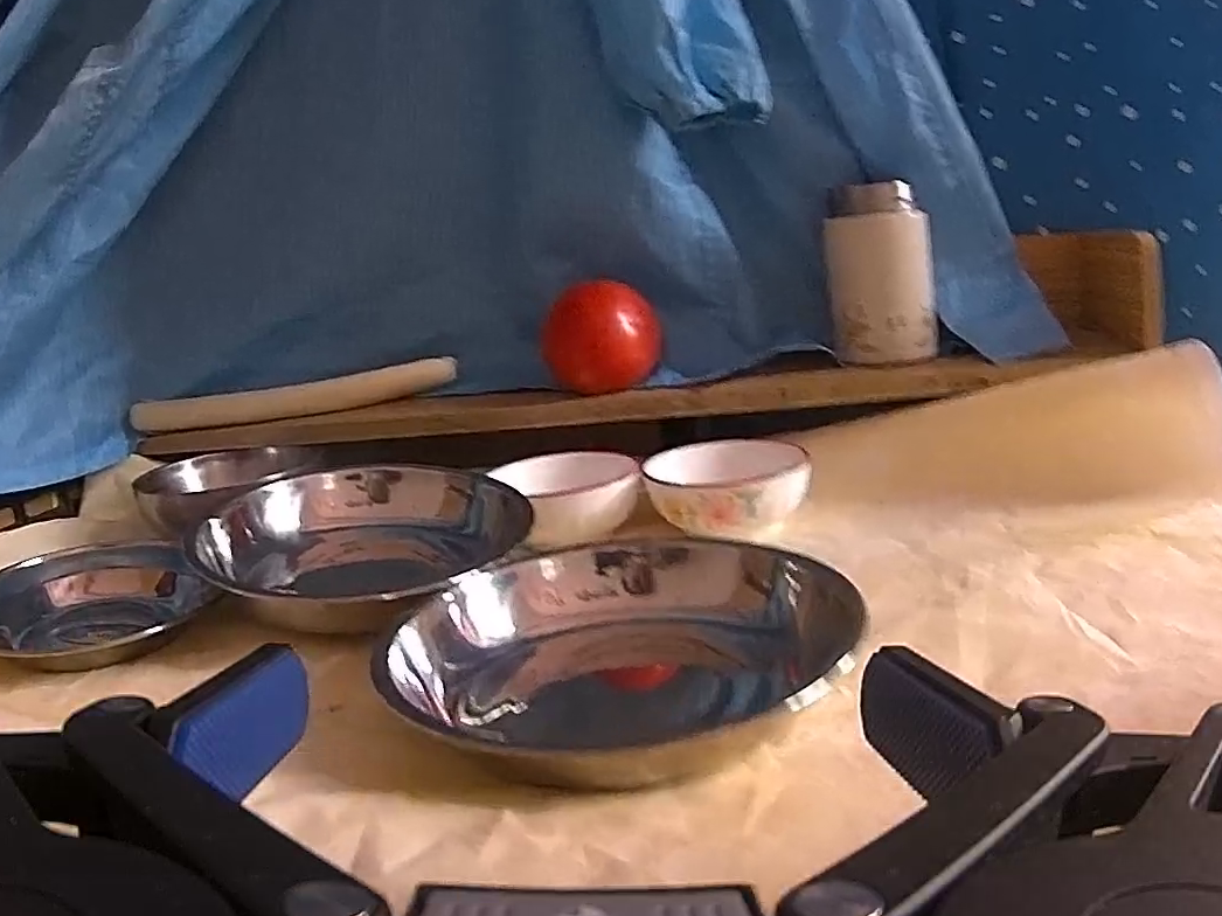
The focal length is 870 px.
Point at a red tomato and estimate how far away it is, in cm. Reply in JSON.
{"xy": [601, 337], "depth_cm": 49.5}
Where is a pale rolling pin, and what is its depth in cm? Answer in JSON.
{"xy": [294, 393], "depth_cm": 55.2}
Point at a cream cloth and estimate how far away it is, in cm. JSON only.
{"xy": [1042, 568], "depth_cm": 32.3}
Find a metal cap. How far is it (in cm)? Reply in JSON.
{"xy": [872, 199], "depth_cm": 47.9}
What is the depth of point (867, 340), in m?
0.488
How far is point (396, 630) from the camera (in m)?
0.290
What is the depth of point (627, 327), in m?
0.496
